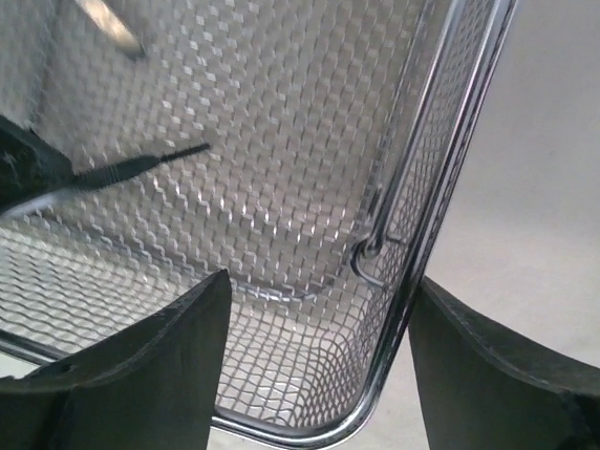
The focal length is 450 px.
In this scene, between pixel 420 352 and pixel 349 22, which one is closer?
pixel 420 352

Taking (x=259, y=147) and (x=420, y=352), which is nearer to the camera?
(x=420, y=352)

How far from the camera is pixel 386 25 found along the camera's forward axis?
0.177m

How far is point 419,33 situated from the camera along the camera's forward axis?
176mm

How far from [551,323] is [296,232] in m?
0.115

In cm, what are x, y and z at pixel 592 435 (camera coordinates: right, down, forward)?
(3.2, 2.3, 4.8)

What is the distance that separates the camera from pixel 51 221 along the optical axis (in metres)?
0.214

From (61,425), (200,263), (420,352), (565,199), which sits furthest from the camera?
(200,263)

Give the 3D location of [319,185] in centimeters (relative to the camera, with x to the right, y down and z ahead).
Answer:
(0.8, -1.7, 19.2)

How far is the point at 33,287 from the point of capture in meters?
0.209

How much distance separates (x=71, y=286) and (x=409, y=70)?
6.95 inches

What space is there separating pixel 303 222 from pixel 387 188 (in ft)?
0.126

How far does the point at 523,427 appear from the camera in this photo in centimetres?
6.2

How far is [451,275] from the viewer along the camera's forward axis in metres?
0.188

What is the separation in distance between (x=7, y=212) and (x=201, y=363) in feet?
0.353

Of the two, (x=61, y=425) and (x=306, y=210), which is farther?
(x=306, y=210)

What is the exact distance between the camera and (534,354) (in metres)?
0.082

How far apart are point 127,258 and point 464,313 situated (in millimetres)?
158

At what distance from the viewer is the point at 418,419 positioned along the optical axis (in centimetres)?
20.2

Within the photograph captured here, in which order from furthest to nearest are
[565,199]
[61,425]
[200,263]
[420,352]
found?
[200,263], [565,199], [420,352], [61,425]

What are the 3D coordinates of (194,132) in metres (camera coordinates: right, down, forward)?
(-0.045, -0.039, 0.196)

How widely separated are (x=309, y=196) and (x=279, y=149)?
0.077 ft

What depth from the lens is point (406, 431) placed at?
203 millimetres
